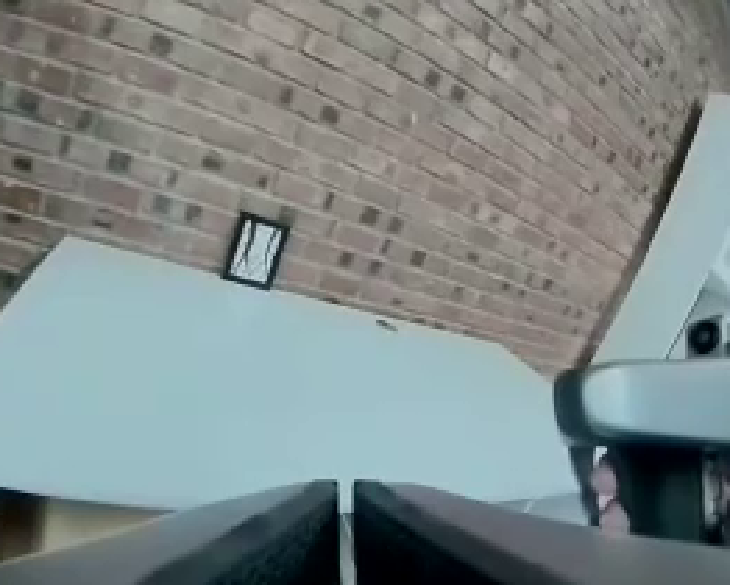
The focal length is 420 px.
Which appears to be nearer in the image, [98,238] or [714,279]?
[98,238]

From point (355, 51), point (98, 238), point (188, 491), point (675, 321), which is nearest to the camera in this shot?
point (188, 491)

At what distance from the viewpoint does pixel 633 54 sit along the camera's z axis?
1142mm

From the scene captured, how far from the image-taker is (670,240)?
1.38 metres

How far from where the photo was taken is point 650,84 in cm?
122.7

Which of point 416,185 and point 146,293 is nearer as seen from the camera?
point 146,293

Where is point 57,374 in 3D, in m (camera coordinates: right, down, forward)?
(-0.334, 0.094, 0.391)

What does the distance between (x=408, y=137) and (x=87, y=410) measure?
84.6 centimetres

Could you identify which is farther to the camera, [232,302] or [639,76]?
[639,76]

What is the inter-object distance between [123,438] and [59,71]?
67.6cm

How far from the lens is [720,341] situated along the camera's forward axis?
18.4cm

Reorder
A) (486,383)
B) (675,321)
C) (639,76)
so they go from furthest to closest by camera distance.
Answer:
(675,321), (639,76), (486,383)

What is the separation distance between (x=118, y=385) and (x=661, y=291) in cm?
167.3

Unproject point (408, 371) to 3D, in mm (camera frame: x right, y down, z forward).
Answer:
(86, 158, 827)

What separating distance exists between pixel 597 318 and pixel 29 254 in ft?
6.04

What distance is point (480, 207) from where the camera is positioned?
1.12 metres

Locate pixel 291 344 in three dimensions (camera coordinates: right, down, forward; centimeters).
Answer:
(-12.9, 9.2, 73.0)

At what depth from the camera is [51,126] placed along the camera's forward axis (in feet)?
2.07

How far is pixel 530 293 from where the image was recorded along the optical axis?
1344 millimetres

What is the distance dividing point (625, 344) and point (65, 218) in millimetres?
1780

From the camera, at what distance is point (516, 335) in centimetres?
139.9

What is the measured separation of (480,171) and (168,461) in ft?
3.23

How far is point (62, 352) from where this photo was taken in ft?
1.40
